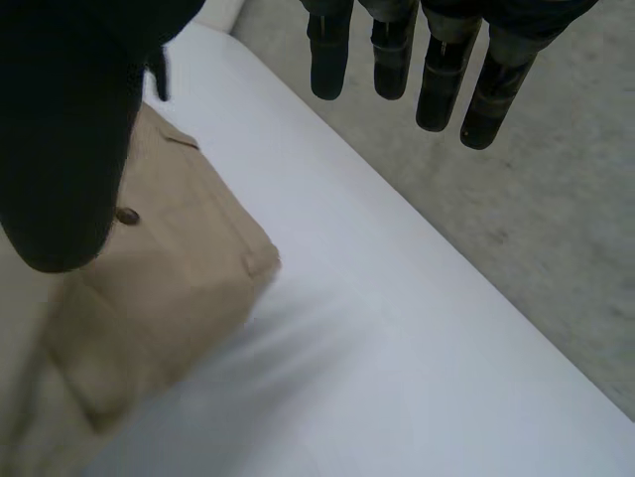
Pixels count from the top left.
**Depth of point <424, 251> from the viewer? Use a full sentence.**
Point <424, 251> sits 633 millimetres from the camera.

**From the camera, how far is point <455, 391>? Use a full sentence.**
As far as I can tell, point <455, 391> is 407 millimetres from the camera.

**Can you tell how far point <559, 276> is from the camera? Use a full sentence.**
The estimated depth of point <559, 276> from the camera is 638 millimetres.

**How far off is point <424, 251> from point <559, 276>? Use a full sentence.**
The actual distance between point <559, 276> and point <424, 251> is close to 229 millimetres.

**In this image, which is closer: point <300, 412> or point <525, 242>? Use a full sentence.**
Depth-wise, of point <300, 412> and point <525, 242>, the nearer is point <300, 412>.

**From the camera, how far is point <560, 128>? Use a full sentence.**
The distance between the lens and point <560, 128> is 609 millimetres.

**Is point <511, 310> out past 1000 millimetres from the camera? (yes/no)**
No.

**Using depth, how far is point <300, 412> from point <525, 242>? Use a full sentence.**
distance from point <300, 412> to point <525, 242> is roughly 539 millimetres

